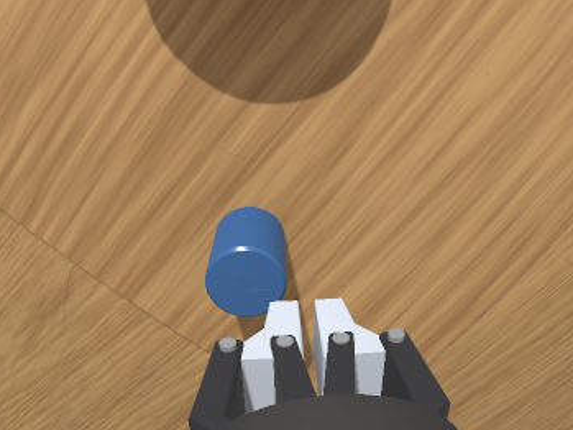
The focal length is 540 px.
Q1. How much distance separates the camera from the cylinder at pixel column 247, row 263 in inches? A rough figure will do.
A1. 7 in

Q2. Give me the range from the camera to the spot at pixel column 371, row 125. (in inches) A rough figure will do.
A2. 8 in

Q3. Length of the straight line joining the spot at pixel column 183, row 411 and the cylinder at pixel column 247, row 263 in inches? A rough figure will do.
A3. 5 in

